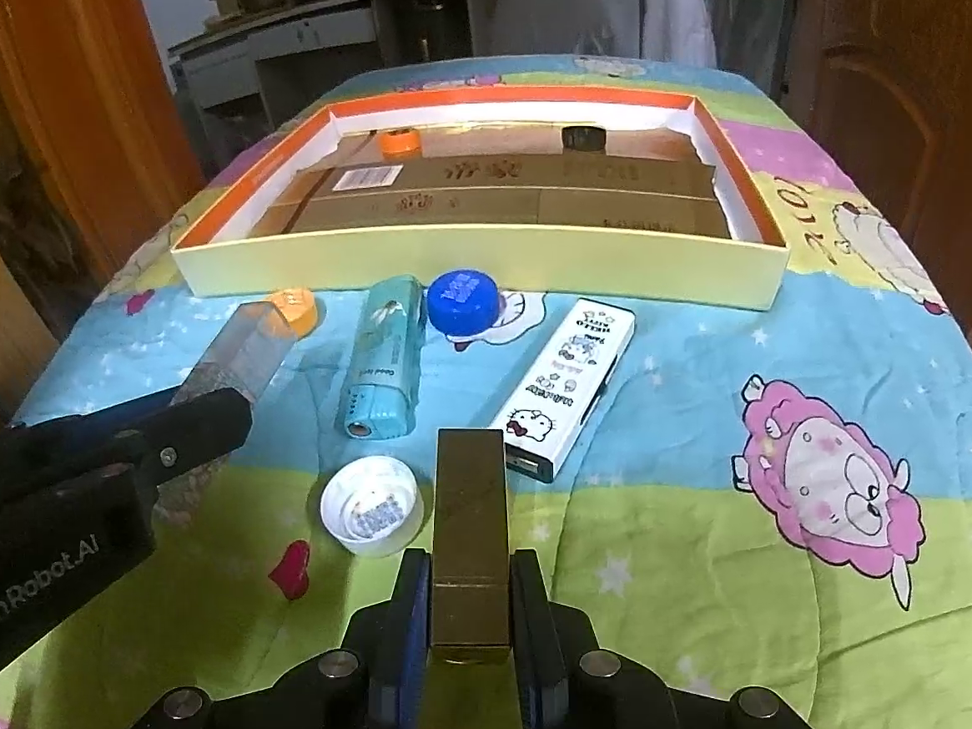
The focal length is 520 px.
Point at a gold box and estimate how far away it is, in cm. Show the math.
Position in the image: (471, 528)
Edge pixels: (431, 544), (508, 544)
Size in pixels = 508 - 431 = 77 px
Real size ≈ 1.8 cm
Depth = focal length × real size / size in pixels = 520 × 1.8 / 77 = 12.2 cm
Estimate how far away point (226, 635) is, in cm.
14.0
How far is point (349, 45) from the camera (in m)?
1.44
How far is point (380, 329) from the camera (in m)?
0.20
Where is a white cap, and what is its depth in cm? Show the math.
Position in the image: (371, 496)
Edge pixels: (338, 542), (410, 470)
Size in pixels = √((410 - 338)² + (542 - 470)²) = 102 px
Real size ≈ 3.1 cm
Depth = focal length × real size / size in pixels = 520 × 3.1 / 102 = 15.8 cm
